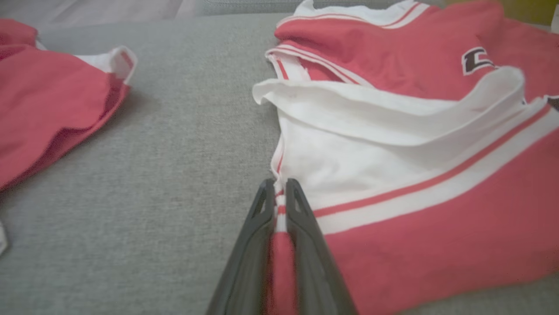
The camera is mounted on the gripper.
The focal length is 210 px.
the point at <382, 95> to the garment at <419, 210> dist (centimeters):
6.5
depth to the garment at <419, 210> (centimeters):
9.5
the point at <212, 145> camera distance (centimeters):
12.2
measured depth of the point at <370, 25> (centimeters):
18.3
